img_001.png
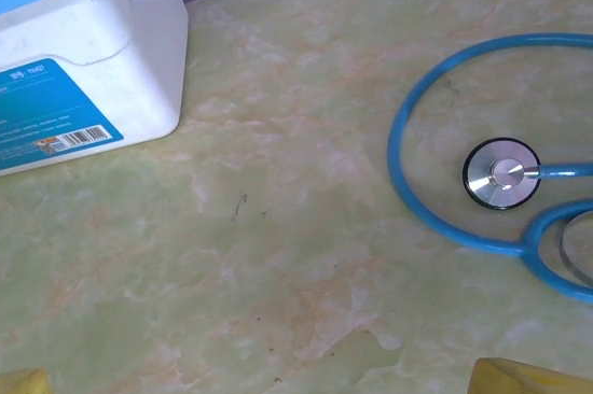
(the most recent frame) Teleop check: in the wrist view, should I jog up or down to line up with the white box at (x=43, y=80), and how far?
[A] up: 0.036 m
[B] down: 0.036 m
[A] up: 0.036 m

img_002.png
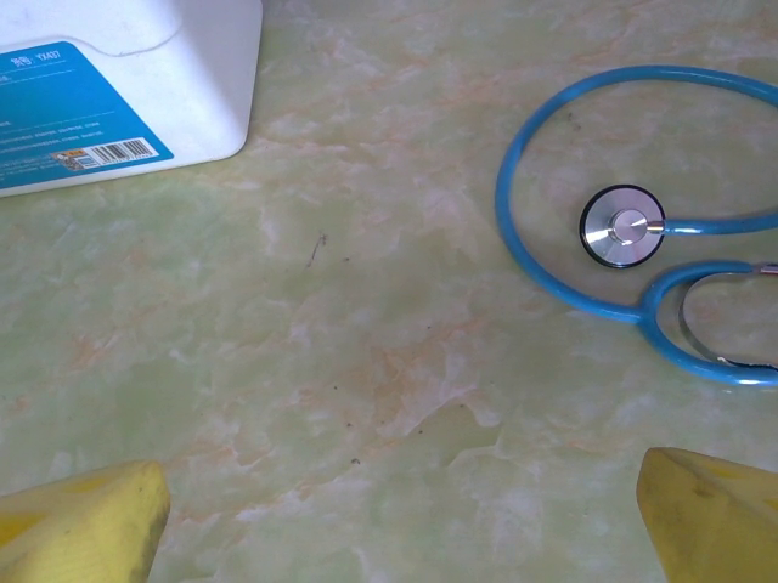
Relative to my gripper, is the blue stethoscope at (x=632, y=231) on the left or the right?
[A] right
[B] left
[A] right

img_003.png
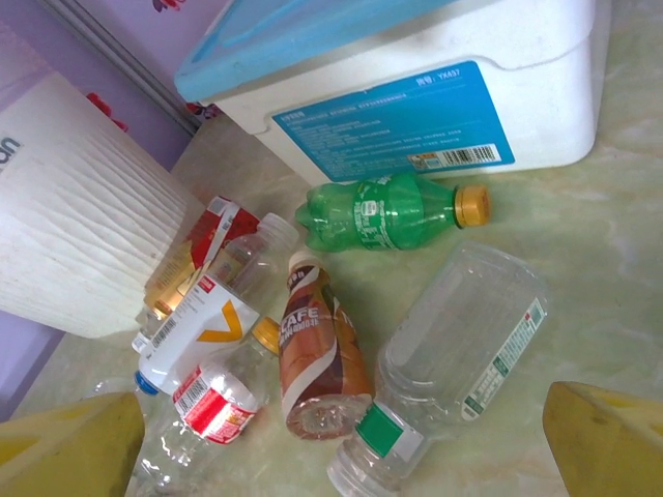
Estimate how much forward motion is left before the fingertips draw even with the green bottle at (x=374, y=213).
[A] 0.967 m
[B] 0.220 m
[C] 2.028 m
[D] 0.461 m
[B] 0.220 m

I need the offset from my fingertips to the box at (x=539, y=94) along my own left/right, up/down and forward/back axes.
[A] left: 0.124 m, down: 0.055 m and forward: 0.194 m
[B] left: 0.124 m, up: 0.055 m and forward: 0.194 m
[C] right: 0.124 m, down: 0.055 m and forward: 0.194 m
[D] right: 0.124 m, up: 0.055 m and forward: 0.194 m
[D] right: 0.124 m, up: 0.055 m and forward: 0.194 m

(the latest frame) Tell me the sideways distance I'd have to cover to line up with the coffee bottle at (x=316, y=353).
left: 0.013 m

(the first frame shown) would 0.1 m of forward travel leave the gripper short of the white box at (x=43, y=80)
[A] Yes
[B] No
[A] Yes

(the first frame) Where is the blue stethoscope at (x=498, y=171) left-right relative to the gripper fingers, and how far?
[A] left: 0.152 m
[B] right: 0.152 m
[B] right: 0.152 m

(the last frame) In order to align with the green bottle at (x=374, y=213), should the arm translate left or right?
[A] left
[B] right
[B] right

